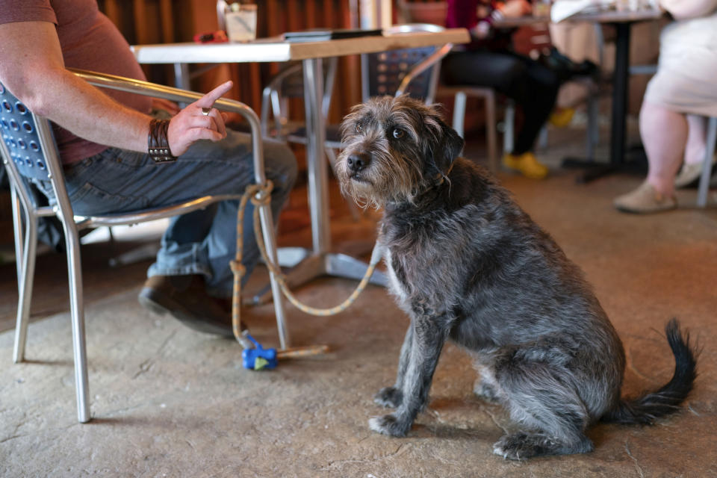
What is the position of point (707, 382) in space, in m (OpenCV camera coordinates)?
(1.11, 0.46, 2.13)

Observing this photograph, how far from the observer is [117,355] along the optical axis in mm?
2518

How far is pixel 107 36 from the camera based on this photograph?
2.16 metres

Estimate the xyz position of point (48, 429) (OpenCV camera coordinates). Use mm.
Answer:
(-937, 577, 2020)

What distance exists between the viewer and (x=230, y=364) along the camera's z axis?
95.3 inches

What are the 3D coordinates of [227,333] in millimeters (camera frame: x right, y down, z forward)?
(-504, 363, 2564)

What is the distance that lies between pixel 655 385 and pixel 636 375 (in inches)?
3.1

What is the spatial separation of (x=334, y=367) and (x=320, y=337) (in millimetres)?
269

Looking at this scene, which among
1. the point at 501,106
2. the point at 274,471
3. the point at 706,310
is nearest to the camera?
the point at 274,471

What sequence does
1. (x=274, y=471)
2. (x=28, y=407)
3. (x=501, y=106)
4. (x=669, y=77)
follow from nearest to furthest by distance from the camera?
(x=274, y=471)
(x=28, y=407)
(x=669, y=77)
(x=501, y=106)

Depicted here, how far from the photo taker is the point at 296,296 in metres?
3.07

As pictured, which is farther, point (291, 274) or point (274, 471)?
point (291, 274)

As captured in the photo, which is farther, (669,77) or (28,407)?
(669,77)

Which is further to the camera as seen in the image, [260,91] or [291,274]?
[260,91]

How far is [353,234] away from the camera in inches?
155

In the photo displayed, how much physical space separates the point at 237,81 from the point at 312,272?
2.06m

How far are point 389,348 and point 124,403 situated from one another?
3.12 ft

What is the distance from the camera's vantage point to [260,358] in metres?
2.36

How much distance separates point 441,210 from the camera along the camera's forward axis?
1.86 metres

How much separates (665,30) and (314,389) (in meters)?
3.18

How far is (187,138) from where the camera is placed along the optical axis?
1.77 metres

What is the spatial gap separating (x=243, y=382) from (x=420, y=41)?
5.04ft

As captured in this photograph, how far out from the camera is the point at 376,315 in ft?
9.23
